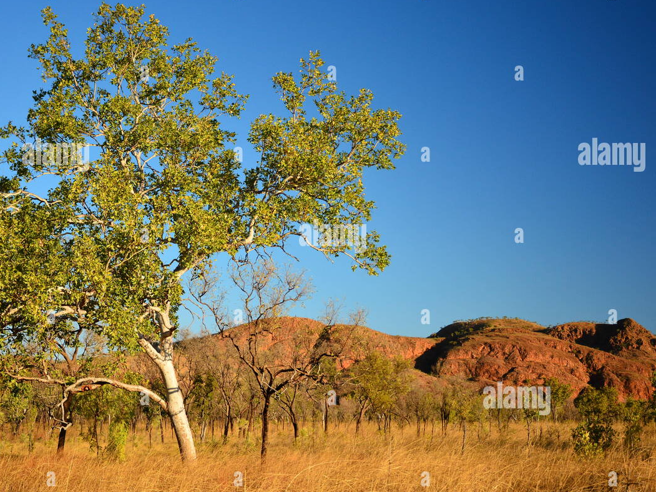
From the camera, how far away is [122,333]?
12.5m

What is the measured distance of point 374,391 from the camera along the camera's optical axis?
113ft

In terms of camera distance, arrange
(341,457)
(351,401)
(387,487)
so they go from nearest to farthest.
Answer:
(387,487) → (341,457) → (351,401)

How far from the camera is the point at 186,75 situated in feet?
56.0

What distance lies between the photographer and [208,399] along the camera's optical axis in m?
42.8

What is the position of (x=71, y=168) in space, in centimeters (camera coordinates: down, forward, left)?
(-227, 1582, 753)

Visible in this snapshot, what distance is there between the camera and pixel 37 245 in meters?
12.8

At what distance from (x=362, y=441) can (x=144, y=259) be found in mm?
12548

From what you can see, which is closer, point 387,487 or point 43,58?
point 387,487

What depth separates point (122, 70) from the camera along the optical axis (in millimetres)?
16751

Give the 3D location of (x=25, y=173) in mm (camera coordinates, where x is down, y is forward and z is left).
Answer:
(-2112, 15846, 8880)

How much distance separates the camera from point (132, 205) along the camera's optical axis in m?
13.3

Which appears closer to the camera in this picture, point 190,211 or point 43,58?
point 190,211

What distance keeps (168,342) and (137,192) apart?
472 cm

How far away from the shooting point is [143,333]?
14155 millimetres

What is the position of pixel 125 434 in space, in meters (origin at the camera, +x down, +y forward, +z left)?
(8.78, 24.58, 9.40)

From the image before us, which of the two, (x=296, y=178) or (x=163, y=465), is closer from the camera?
(x=163, y=465)

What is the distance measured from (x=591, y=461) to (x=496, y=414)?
4874 centimetres

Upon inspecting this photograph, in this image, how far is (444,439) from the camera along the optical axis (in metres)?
18.6

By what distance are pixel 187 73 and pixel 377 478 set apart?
13401 millimetres

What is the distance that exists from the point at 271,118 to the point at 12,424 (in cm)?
4267

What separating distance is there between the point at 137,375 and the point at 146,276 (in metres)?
5.56

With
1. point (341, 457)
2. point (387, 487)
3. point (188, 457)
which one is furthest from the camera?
point (188, 457)
